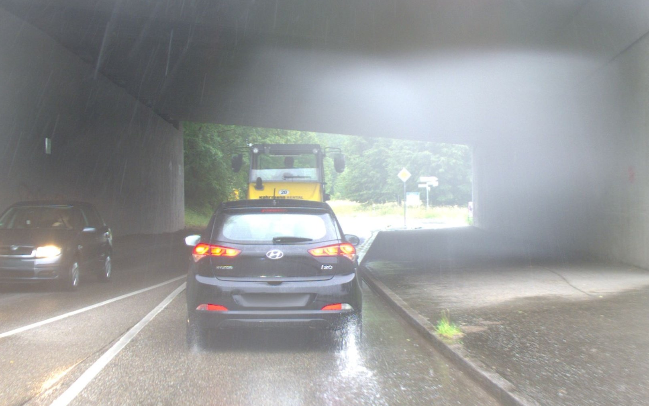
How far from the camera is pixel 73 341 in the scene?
14.1m

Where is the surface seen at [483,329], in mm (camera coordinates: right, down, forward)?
(1623, 1284, 14052)

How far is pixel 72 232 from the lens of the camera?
72.3ft

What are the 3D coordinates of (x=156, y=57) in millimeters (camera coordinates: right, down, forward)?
(-5606, -4815, 45890)

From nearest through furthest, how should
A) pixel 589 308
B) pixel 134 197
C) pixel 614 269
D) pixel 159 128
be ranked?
pixel 589 308, pixel 614 269, pixel 134 197, pixel 159 128

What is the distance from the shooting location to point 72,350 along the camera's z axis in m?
13.2

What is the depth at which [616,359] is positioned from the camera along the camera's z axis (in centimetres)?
1153

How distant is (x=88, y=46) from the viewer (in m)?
43.8

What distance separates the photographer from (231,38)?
4373cm

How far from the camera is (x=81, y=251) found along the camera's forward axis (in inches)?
858

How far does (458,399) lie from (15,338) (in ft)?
19.8

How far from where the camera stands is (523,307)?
16648mm

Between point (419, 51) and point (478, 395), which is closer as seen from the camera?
point (478, 395)

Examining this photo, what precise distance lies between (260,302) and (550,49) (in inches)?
1175

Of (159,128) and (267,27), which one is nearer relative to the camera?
(267,27)

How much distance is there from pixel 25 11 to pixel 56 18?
0.99 meters

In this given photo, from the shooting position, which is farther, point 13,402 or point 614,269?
point 614,269

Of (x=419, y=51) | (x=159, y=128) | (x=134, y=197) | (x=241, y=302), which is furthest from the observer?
(x=159, y=128)

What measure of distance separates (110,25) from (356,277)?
3038cm

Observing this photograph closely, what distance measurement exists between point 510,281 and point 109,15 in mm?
22385

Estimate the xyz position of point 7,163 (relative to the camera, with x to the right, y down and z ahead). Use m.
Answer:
(-7.76, -0.95, 33.73)

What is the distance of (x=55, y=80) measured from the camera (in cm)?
3834

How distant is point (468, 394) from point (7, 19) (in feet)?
84.5
